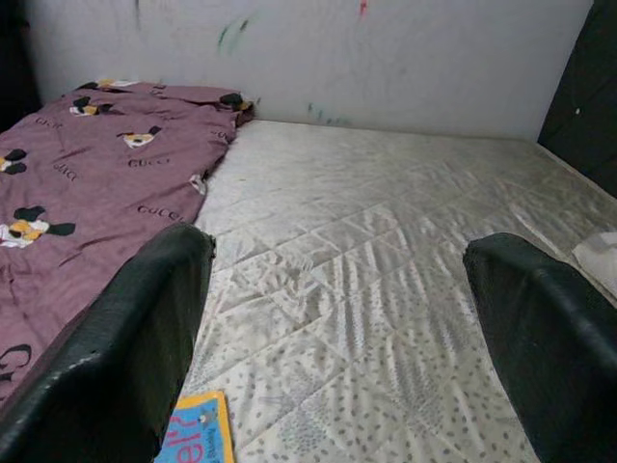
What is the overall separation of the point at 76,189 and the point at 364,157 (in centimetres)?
78.2

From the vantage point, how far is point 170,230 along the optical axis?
87mm

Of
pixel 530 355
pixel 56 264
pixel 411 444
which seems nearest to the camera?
pixel 530 355

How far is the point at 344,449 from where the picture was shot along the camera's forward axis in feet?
1.471

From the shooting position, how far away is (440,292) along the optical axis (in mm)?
695

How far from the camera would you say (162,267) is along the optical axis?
0.236 feet

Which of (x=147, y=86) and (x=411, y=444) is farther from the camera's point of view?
(x=147, y=86)

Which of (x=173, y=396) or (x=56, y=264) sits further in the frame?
(x=56, y=264)

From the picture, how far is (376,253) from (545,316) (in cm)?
71.7

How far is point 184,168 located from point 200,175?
1.88 inches

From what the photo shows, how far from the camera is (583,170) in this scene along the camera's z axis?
1.214 m

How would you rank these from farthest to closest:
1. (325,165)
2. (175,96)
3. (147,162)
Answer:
(175,96), (325,165), (147,162)

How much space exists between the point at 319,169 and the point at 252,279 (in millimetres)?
505

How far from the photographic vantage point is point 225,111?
4.253 feet

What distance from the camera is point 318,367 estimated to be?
0.540 m

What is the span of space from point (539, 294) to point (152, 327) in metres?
0.070

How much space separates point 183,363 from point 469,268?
0.075 meters

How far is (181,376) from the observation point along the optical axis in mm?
84

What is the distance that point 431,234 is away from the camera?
0.859 metres

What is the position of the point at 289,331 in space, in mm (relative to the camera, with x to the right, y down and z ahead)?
(-32, 159, 594)

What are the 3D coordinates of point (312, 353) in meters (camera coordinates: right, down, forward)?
(0.003, 0.182, 0.560)

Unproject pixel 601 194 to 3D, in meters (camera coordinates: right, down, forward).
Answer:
(0.831, -0.092, 1.117)

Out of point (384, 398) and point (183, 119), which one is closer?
point (384, 398)
